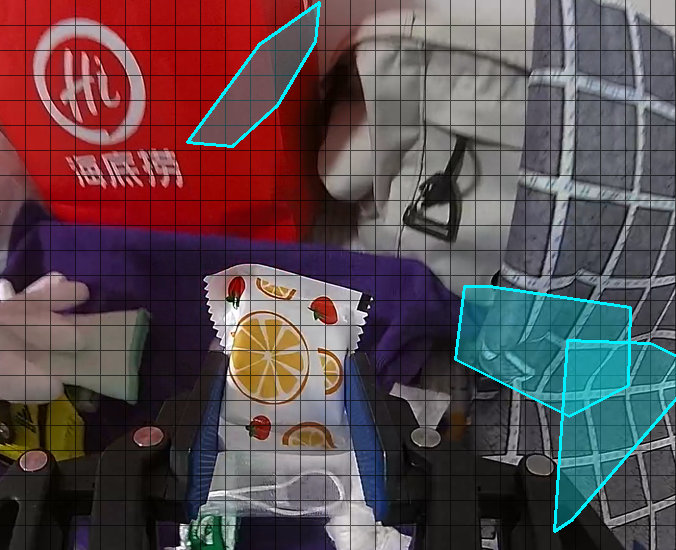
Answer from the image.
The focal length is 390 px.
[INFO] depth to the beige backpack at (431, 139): 20 cm
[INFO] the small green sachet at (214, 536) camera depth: 14 cm
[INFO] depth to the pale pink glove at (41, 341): 17 cm
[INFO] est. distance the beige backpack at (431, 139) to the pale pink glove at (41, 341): 25 cm
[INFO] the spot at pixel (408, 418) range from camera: 9 cm
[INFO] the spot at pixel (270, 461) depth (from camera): 16 cm
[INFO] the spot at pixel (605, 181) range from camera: 13 cm
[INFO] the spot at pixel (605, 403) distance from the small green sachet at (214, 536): 24 cm
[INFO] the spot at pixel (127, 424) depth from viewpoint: 20 cm
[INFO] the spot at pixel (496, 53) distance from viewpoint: 16 cm
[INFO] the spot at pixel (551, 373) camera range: 19 cm
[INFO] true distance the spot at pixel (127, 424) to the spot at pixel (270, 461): 11 cm
